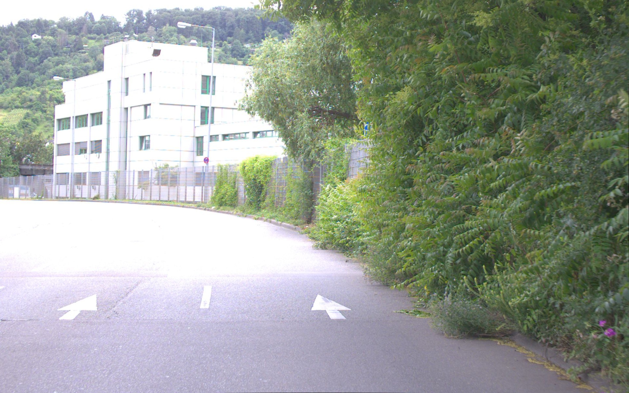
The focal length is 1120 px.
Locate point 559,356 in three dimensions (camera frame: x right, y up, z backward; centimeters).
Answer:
(214, -141, -971)

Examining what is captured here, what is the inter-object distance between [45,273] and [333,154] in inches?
671

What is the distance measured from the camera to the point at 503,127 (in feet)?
37.5

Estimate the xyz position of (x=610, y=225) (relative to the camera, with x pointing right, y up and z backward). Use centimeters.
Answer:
(217, -24, -817)

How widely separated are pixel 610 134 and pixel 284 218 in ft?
124

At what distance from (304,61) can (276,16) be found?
1981cm

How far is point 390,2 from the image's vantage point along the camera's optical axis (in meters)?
14.9

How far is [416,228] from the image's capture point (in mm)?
13537

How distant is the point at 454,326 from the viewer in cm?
1124

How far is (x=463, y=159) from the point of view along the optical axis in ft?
37.1

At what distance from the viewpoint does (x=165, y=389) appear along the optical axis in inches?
337

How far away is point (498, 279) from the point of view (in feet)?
38.9

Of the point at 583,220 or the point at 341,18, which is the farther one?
the point at 341,18

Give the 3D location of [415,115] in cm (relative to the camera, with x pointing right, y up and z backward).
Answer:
(126, 94, -1374)

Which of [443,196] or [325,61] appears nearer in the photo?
[443,196]

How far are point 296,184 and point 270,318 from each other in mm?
32423

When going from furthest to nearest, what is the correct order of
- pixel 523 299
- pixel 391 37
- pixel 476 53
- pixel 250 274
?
pixel 250 274 > pixel 391 37 > pixel 476 53 > pixel 523 299

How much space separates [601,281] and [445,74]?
4.35 m

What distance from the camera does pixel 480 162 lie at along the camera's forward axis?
10.7 m

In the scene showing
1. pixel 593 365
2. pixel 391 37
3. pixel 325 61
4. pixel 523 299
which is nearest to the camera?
pixel 593 365

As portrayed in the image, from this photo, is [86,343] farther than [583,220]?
Yes

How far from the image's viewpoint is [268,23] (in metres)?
16.9

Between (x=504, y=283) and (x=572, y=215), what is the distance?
129 inches
